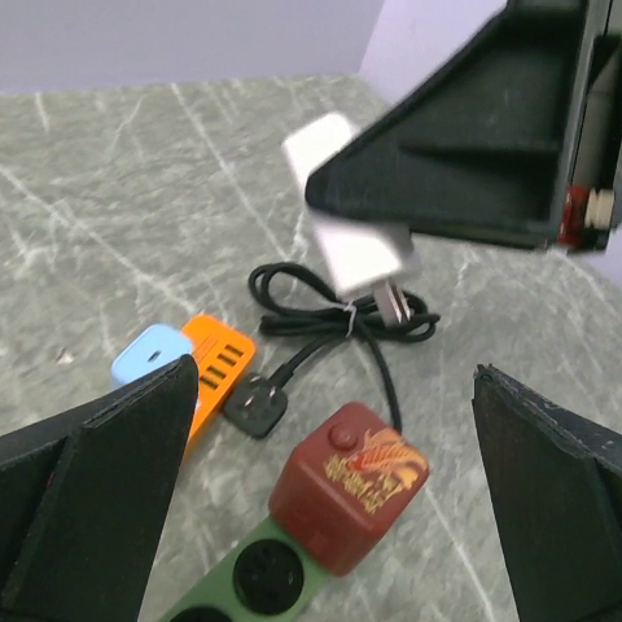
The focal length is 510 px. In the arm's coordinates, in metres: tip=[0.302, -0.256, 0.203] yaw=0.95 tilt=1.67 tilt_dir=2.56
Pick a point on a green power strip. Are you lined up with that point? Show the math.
Green power strip: at (267, 551)
Spot straight below the gripper: (228, 562)
Offset right in the picture ≈ 0.019 m
Offset up in the picture ≈ 0.008 m
Picture right, in the arm's axes = (cos(yaw), sin(yaw)) = (cos(0.95), sin(0.95)) = (0.582, 0.813)
Picture up, in the arm's axes = (-sin(yaw), cos(yaw)) = (-0.813, 0.582)
Move = offset right · picture right + offset up · picture up = 0.019 · (0.582, 0.813) + 0.008 · (-0.813, 0.582) = (0.005, 0.020) m
Goal = tip + move = (0.302, -0.256) + (0.005, 0.020) = (0.307, -0.236) m
Distance to move = √(0.005² + 0.020²) = 0.021 m
Lined up (within 0.02 m)? 0.021 ≥ 0.02, so no
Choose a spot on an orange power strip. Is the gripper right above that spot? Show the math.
Orange power strip: at (223, 350)
Spot straight below the gripper: (228, 562)
Offset right in the picture ≈ -0.029 m
Offset up in the picture ≈ 0.128 m
Picture right, in the arm's axes = (cos(yaw), sin(yaw)) = (cos(0.95), sin(0.95)) = (0.582, 0.813)
Picture up, in the arm's axes = (-sin(yaw), cos(yaw)) = (-0.813, 0.582)
Move = offset right · picture right + offset up · picture up = -0.029 · (0.582, 0.813) + 0.128 · (-0.813, 0.582) = (-0.121, 0.051) m
Goal = tip + move = (0.302, -0.256) + (-0.121, 0.051) = (0.181, -0.205) m
Distance to move = √((-0.121)² + 0.051²) = 0.131 m
Lined up (within 0.02 m)? 0.131 ≥ 0.02, so no
